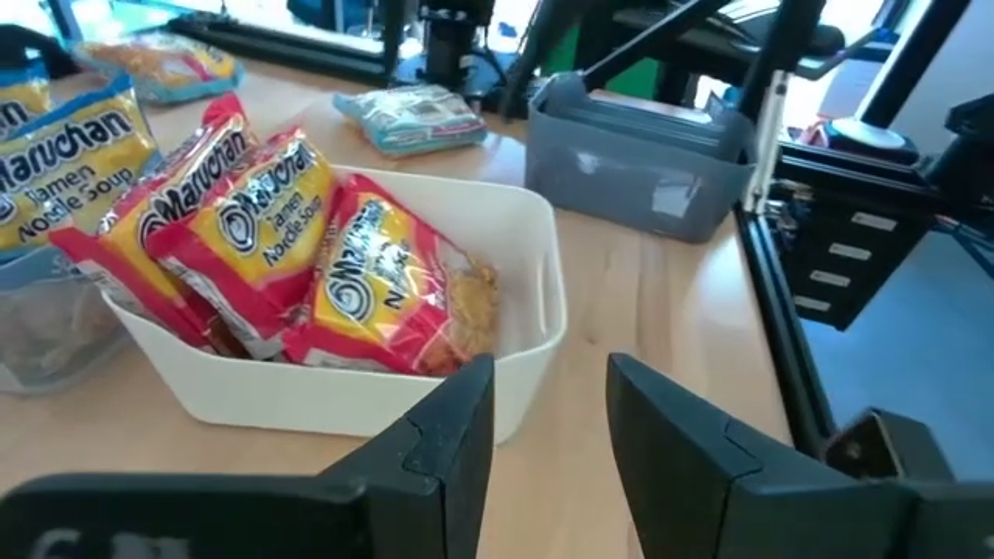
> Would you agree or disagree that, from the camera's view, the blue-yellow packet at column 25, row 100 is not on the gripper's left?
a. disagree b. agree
a
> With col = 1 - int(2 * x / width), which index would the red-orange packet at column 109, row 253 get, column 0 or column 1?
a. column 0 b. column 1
b
